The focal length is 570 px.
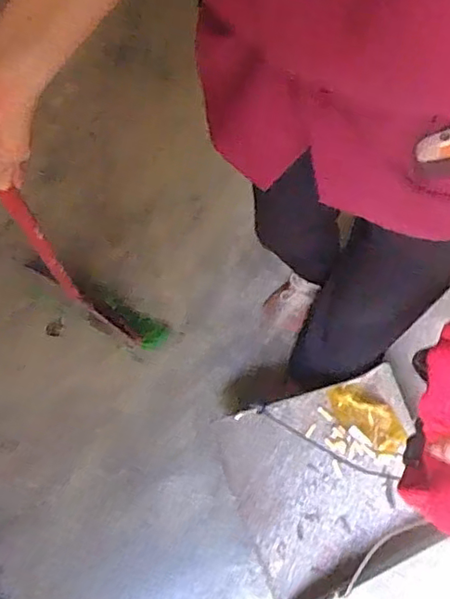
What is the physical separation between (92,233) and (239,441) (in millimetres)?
511

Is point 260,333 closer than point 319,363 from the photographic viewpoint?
No

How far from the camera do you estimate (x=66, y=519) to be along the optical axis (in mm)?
1054

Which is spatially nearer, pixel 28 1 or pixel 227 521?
pixel 28 1

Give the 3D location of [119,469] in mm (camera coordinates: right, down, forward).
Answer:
(-203, 325, 1102)

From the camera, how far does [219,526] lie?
42.10 inches

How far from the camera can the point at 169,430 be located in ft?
3.73

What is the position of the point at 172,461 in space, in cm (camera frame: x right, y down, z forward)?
(-10.2, 31.2, 111.5)

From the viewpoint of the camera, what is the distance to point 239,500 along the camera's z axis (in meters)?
1.00

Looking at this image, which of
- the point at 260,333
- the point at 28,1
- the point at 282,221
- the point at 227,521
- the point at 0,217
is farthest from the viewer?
the point at 0,217

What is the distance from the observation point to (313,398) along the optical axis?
103.6 cm

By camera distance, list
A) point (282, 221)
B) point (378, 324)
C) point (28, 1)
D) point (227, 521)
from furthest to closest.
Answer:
point (227, 521) → point (378, 324) → point (282, 221) → point (28, 1)

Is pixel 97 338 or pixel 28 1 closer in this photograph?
pixel 28 1

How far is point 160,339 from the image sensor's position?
3.935 ft

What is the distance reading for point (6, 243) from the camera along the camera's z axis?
4.479 ft

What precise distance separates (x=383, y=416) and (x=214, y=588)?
426 mm

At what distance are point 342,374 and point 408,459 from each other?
0.45 meters

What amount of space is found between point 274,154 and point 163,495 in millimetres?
774

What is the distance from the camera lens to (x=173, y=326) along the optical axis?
1201 mm

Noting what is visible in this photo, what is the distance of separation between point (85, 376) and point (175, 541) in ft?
1.23

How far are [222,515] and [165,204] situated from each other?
0.67 m

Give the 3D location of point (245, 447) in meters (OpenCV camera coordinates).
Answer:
(0.035, 0.258, 1.015)

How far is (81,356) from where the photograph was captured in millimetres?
1204
